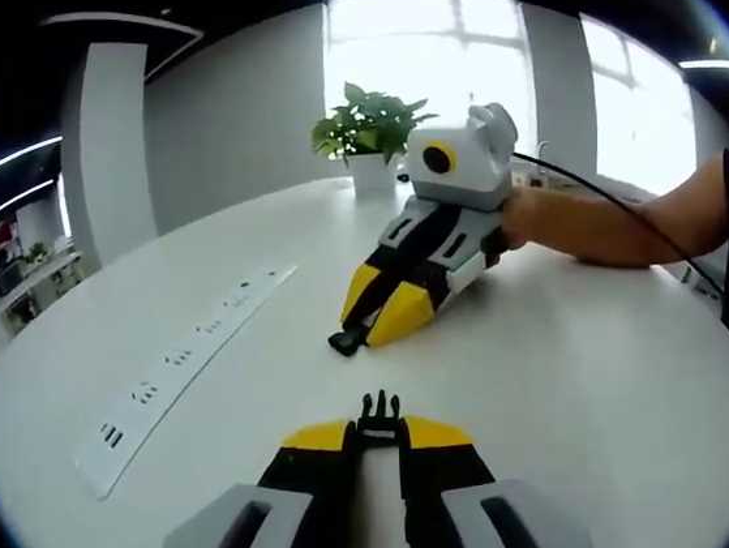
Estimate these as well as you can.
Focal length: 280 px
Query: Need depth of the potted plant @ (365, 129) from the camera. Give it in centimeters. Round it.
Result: 69 centimeters.
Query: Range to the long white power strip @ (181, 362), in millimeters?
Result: 167 millimeters.
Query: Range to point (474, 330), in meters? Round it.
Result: 0.18 meters.
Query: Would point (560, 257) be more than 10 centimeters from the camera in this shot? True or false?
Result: True.
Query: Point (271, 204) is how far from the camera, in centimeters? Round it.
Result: 84 centimeters.
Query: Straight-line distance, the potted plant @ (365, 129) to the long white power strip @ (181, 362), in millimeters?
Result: 707 millimeters.
